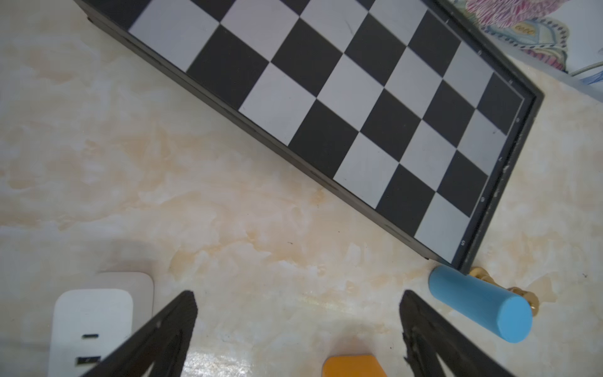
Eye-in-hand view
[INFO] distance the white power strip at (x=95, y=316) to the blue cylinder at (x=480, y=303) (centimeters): 24.7
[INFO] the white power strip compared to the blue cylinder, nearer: white power strip
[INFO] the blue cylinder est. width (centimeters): 2.9
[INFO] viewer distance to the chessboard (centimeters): 14.4
